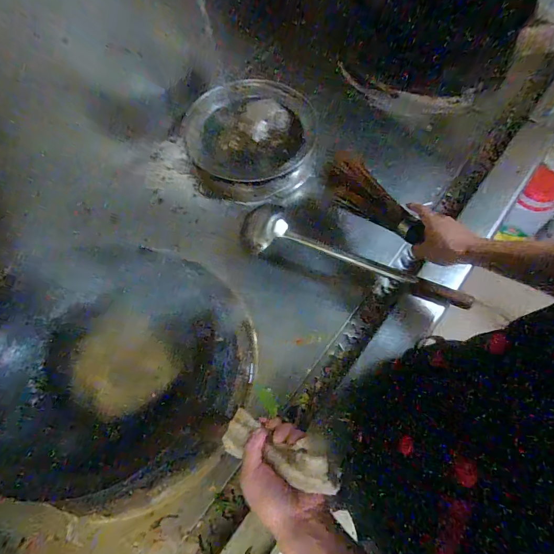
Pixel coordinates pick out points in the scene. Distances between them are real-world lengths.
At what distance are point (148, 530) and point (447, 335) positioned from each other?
1.943 ft

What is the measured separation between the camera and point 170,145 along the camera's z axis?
2.985 feet

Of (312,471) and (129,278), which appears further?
(129,278)

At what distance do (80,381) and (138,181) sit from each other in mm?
452

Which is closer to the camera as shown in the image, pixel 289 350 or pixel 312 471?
pixel 312 471

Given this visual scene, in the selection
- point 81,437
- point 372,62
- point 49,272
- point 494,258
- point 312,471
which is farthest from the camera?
point 372,62

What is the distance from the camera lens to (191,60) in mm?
843

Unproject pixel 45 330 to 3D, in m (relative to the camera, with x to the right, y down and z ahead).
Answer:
(-0.398, 0.092, 0.641)

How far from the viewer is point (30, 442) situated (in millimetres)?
586

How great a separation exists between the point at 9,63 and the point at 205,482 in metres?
0.799

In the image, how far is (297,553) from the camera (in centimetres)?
33.7

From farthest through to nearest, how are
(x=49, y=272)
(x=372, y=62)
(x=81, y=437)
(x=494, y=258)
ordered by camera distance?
(x=372, y=62) > (x=49, y=272) > (x=81, y=437) > (x=494, y=258)

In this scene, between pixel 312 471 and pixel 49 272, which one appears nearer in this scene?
pixel 312 471

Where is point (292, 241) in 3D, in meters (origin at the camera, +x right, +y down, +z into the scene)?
(0.031, -0.070, 0.721)

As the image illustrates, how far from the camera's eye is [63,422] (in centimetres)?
60.1

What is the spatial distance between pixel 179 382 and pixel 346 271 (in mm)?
375

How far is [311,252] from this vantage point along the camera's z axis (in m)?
0.720

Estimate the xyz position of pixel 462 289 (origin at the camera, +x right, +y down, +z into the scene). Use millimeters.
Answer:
(332, 22, 643)

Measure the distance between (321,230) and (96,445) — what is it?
567mm

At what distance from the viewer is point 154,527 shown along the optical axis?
0.576 m

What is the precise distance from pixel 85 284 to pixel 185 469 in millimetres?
379

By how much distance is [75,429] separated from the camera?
0.604 meters

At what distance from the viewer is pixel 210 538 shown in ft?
1.875
